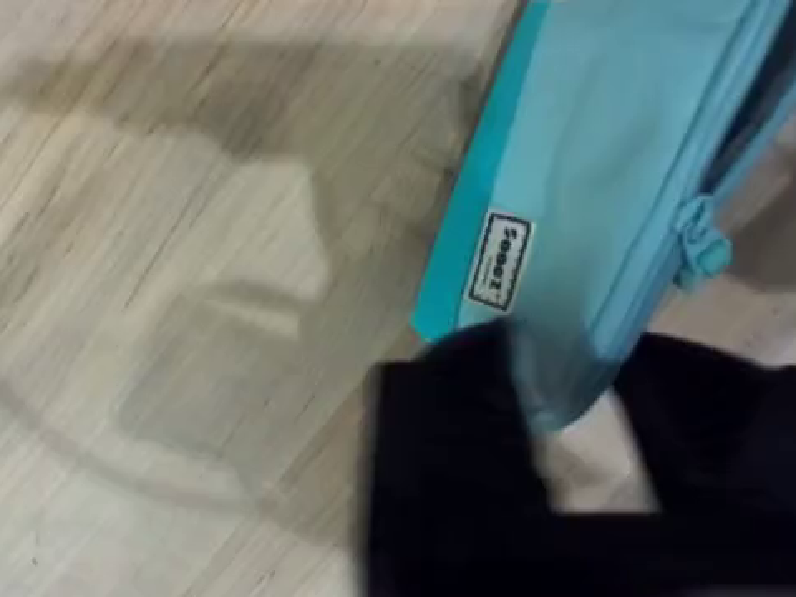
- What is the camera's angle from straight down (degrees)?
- 16°
